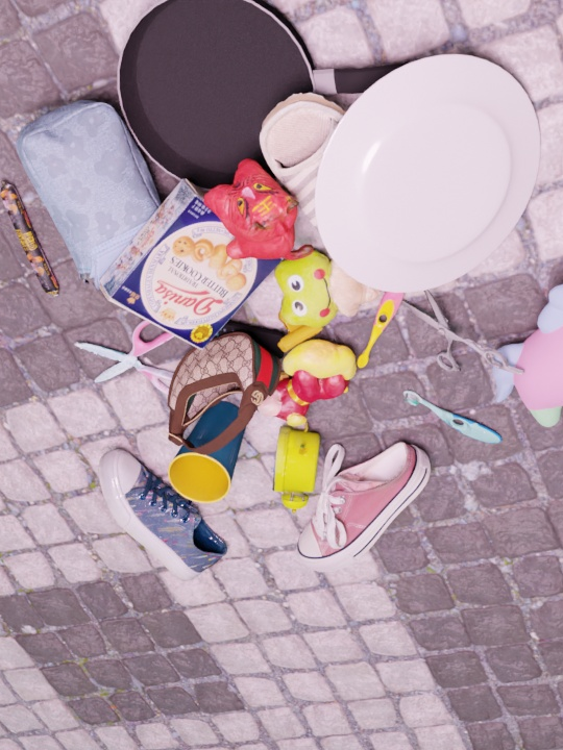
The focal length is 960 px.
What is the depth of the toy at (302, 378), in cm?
113.9
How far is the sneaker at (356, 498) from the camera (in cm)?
121.7
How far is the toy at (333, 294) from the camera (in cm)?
106.9
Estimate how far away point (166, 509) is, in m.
1.263
